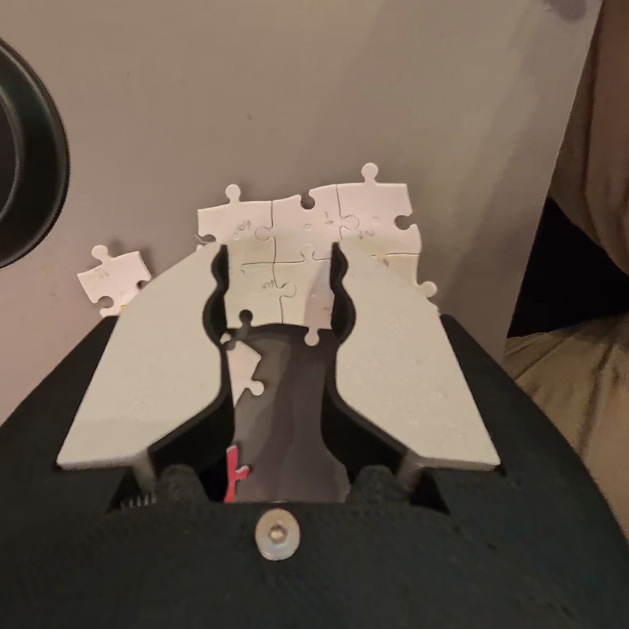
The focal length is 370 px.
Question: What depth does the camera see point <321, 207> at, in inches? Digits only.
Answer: 5.6

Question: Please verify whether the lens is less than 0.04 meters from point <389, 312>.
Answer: No.

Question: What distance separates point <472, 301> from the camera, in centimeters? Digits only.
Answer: 16.9

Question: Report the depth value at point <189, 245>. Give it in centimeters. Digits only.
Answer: 14.1

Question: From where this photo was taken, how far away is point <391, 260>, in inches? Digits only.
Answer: 5.9

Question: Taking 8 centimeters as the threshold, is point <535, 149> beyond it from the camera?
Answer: Yes.

